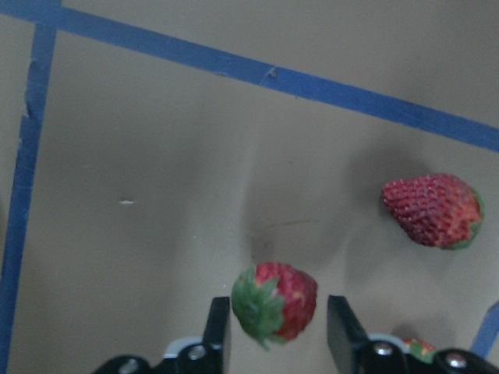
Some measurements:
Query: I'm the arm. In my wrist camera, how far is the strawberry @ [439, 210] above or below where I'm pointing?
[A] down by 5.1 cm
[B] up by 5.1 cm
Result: B
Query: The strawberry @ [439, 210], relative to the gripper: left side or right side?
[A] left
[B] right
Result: B
